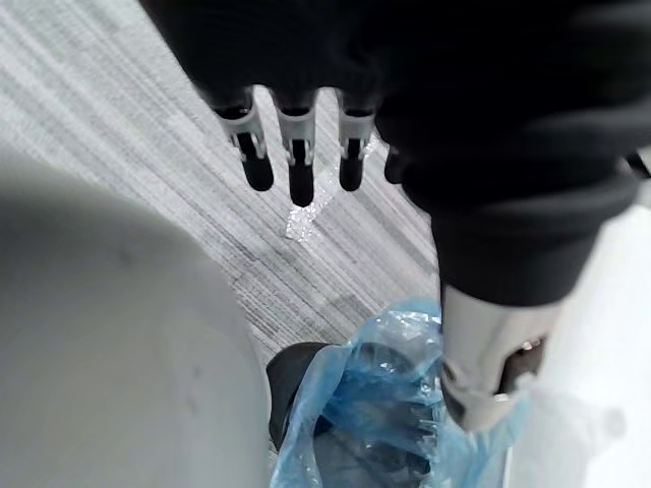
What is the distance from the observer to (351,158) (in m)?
0.165

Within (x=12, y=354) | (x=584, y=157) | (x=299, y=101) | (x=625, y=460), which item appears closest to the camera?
(x=584, y=157)

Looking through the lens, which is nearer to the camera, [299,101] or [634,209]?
[299,101]

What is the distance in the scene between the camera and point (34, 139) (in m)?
0.470

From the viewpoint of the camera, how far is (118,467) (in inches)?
6.06

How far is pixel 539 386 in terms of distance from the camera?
1.303 feet

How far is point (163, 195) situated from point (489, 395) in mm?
578

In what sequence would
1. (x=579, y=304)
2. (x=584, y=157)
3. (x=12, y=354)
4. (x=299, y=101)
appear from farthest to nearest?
(x=579, y=304)
(x=12, y=354)
(x=299, y=101)
(x=584, y=157)

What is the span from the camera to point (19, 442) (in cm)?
12.0

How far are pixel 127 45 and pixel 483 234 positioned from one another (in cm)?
72.9

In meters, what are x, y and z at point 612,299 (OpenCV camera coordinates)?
(0.369, 0.063, 0.410)

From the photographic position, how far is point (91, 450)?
14.3cm

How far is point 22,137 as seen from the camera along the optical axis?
1.526 feet

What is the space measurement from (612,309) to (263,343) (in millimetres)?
526

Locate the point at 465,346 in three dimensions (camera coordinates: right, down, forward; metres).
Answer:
(0.030, 0.022, 0.072)

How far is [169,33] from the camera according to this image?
0.203 ft

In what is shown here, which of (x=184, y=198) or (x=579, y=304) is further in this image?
(x=184, y=198)

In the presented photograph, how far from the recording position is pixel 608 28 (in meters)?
0.037

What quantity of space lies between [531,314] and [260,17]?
0.076 meters

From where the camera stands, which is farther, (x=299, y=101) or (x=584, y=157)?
(x=299, y=101)

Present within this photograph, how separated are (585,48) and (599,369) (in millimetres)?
472

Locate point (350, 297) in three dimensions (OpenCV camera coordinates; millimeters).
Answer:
(33, 94, 647)

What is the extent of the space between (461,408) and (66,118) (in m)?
0.670
